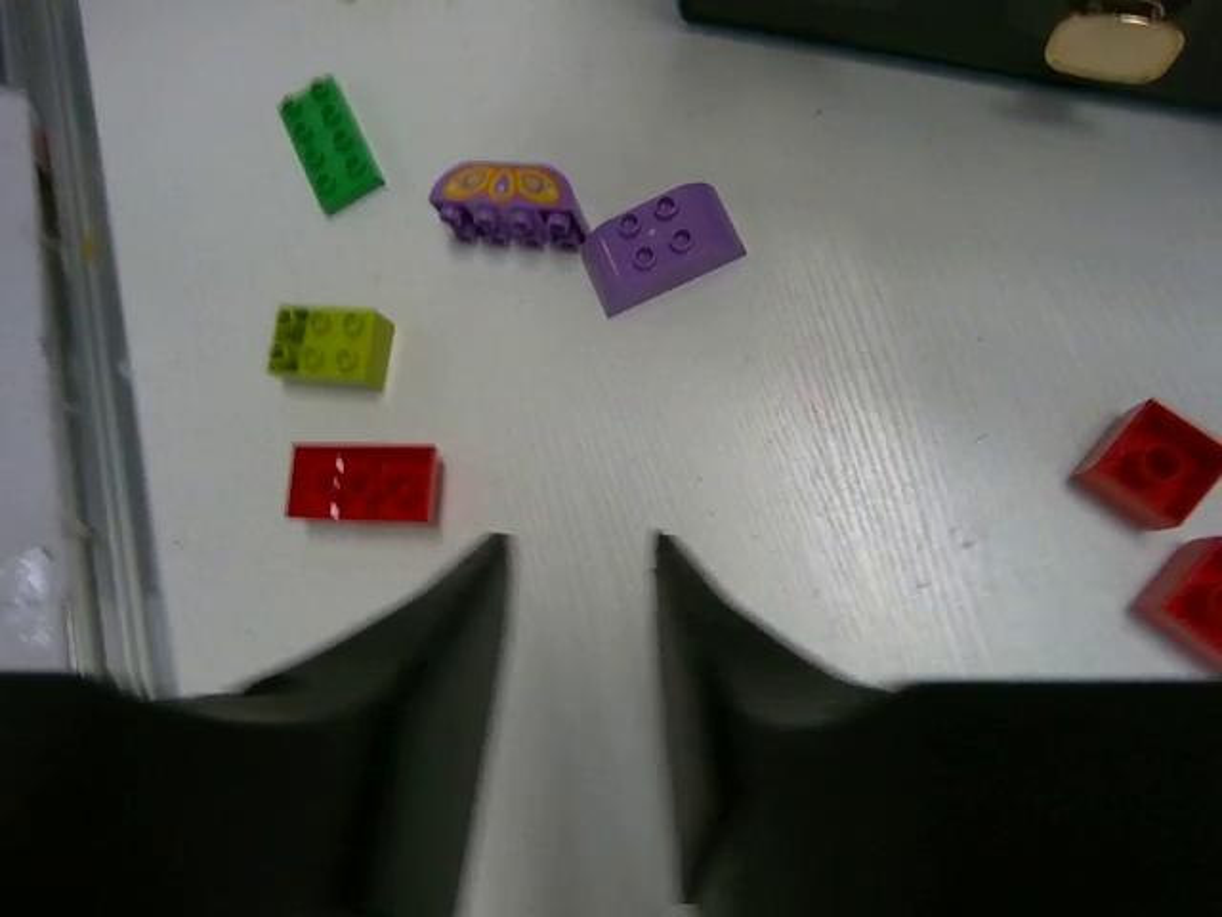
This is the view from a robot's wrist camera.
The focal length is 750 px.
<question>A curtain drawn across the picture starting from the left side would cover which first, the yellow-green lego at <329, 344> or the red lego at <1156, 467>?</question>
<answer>the yellow-green lego</answer>
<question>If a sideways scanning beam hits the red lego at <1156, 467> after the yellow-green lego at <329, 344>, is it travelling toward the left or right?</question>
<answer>right</answer>
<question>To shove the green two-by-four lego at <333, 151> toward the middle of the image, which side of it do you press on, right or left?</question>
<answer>left</answer>
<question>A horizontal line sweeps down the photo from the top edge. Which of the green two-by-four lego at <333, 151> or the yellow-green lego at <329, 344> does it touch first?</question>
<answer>the green two-by-four lego</answer>
